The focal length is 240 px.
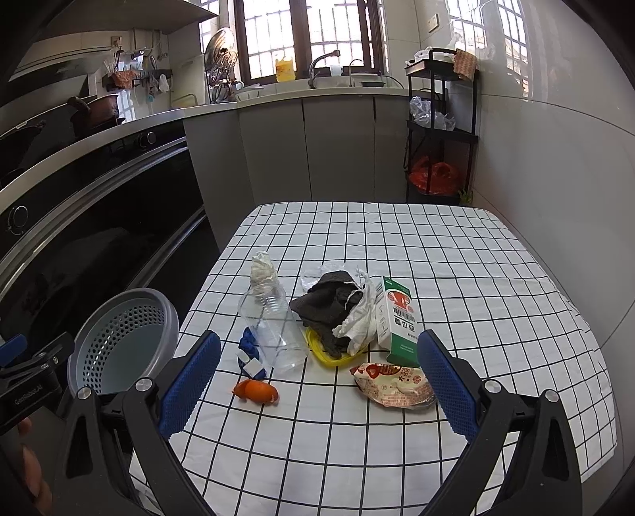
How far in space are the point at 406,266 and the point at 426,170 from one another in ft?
2.26

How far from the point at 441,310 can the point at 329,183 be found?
1097mm

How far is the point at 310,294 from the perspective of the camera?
1.011 ft

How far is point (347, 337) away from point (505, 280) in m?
0.32

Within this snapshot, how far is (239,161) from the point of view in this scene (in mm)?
1150

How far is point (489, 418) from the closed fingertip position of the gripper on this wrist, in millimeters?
95

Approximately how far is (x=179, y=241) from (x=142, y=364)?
453mm

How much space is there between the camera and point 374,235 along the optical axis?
0.49 m

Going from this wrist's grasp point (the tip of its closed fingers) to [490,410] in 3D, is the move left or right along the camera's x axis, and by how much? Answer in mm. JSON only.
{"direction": "right", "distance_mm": 51}

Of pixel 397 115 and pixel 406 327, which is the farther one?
pixel 397 115

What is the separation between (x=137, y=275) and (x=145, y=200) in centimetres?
21.9

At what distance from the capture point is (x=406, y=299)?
31.2 cm

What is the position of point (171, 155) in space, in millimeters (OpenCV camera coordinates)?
(-495, -386, 643)

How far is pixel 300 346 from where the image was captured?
0.998ft

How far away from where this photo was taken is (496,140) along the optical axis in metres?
0.57

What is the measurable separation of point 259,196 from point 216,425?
132.3 centimetres

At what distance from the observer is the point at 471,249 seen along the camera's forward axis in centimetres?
43.2

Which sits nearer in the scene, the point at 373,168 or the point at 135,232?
the point at 135,232

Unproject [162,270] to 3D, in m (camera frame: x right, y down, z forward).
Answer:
(-0.498, -0.003, 0.662)

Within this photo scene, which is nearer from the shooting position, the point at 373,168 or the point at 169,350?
the point at 169,350

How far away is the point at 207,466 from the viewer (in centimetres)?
17.5

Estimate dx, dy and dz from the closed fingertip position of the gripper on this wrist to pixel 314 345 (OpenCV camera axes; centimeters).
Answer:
(-0.7, 5.6, 16.3)

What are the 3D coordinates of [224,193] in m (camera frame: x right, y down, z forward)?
(-0.439, -0.362, 1.036)

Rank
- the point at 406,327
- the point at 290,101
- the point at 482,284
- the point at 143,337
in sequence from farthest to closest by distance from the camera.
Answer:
the point at 290,101 > the point at 143,337 > the point at 482,284 > the point at 406,327

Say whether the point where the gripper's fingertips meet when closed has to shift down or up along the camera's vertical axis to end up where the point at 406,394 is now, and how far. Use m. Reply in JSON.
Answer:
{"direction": "down", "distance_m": 0.095}

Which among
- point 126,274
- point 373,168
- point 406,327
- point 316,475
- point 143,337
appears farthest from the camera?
point 373,168

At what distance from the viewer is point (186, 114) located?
65.0 cm
